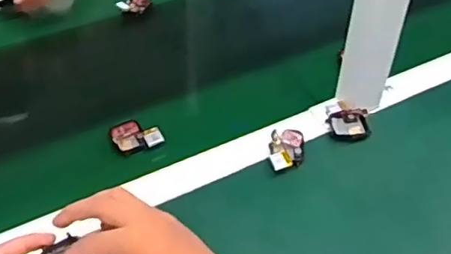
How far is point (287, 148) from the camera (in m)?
0.60
